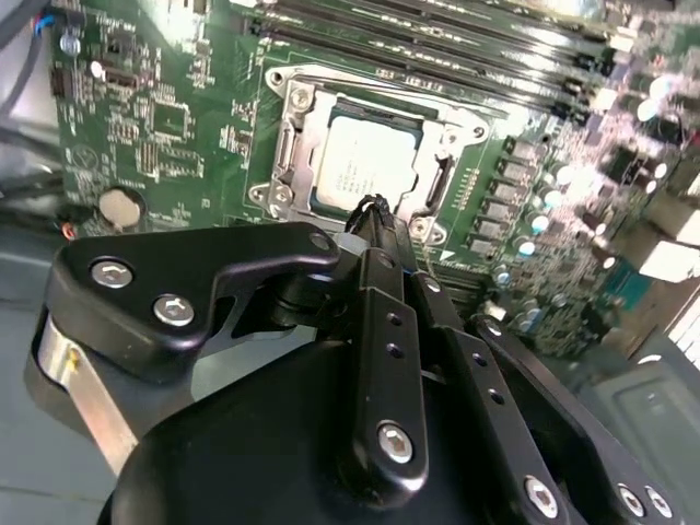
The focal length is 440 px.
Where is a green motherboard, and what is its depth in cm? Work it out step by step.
Pixel: (516, 128)
Opposite edges: (66, 176), (672, 176)
Size in the image = 672 - 66 = 606 px
True size: about 29.8 cm
Distance = focal length * true size / size in the image = 440 * 29.8 / 606 = 21.6 cm
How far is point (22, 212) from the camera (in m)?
0.24
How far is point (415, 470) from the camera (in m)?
0.06
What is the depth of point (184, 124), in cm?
20.0
